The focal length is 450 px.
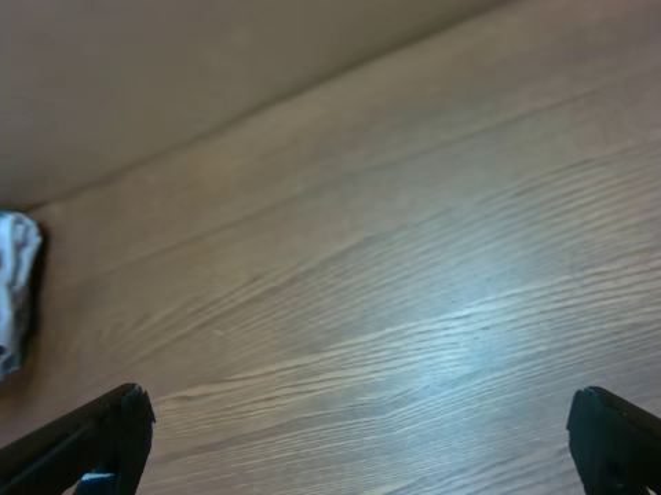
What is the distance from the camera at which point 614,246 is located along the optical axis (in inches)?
18.12

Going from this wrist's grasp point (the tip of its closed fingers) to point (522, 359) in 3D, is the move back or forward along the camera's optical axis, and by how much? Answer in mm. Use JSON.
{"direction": "forward", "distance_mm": 370}

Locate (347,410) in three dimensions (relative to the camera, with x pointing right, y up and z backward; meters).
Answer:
(0.021, -0.189, -0.518)

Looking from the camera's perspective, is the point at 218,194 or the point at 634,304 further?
the point at 218,194

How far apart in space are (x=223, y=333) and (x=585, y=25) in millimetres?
613

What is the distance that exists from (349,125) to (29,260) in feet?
1.772

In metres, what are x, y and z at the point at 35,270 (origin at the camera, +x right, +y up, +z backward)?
(-0.485, -0.037, -0.763)

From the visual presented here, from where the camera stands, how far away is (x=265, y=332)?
1.912 ft

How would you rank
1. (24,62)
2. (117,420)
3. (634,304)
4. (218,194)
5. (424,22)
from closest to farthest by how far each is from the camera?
1. (117,420)
2. (634,304)
3. (24,62)
4. (424,22)
5. (218,194)

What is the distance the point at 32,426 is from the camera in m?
0.676

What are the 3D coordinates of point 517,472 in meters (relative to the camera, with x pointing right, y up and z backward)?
(0.189, -0.228, -0.439)

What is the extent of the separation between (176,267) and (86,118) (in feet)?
0.772

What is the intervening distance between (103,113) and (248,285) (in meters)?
0.306

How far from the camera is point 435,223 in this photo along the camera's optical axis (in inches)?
21.23

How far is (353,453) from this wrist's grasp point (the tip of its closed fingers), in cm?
45.4

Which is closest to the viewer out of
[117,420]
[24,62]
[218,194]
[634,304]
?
[117,420]

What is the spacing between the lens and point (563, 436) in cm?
43.2

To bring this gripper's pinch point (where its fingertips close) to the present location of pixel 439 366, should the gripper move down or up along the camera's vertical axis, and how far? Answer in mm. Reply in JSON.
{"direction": "down", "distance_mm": 99}

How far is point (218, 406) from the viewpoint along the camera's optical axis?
57.8 centimetres

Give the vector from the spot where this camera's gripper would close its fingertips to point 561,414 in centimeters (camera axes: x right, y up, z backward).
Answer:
(22.9, -13.6, -34.4)

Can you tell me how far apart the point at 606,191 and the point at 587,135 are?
0.074 meters

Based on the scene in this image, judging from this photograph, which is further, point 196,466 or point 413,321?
point 196,466

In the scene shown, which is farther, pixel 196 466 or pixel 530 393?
pixel 196 466

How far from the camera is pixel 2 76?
1.738ft

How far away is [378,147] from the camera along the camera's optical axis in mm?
597

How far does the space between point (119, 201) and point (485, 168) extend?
567mm

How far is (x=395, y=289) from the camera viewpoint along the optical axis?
53.6cm
